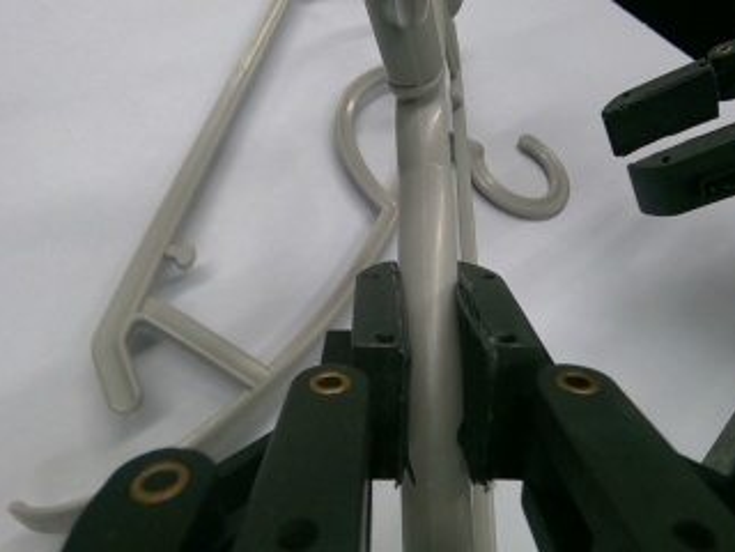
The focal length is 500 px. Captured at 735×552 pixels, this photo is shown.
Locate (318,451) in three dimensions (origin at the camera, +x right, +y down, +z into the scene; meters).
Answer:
(-0.006, 0.021, 0.060)

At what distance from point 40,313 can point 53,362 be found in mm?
20

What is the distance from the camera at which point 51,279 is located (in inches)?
7.11

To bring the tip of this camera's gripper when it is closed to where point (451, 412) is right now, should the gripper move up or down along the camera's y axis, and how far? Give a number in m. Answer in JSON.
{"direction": "down", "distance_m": 0.017}

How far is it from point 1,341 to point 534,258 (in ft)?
0.72

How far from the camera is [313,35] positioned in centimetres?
30.1

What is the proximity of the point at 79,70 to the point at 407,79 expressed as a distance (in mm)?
193

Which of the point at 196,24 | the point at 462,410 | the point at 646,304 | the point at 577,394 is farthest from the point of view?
the point at 196,24

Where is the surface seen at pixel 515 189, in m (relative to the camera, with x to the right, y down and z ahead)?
(0.080, -0.046, 0.268)

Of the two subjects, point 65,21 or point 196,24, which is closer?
point 65,21

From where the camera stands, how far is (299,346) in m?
0.18

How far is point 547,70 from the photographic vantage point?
0.34 metres

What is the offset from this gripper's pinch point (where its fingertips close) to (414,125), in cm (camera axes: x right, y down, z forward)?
(0.1, -4.7, 1.8)

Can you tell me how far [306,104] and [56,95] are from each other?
11.6 cm

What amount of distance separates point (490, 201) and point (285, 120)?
113mm

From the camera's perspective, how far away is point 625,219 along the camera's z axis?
0.28 m

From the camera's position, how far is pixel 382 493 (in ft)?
0.54

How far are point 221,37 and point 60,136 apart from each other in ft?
0.36

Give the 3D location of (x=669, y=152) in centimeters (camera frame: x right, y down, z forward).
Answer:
(10.1, -4.1, 16.5)

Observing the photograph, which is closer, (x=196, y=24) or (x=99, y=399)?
(x=99, y=399)

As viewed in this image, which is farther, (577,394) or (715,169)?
(715,169)

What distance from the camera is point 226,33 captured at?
11.12 inches

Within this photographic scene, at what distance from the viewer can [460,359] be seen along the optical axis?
0.309ft

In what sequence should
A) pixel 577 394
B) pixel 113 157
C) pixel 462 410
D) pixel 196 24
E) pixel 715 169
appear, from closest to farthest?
pixel 577 394, pixel 462 410, pixel 715 169, pixel 113 157, pixel 196 24

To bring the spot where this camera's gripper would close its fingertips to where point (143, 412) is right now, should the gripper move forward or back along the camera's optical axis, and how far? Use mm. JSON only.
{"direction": "forward", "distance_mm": 50}

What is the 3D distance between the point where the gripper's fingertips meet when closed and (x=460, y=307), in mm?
19

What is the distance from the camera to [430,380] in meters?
0.09
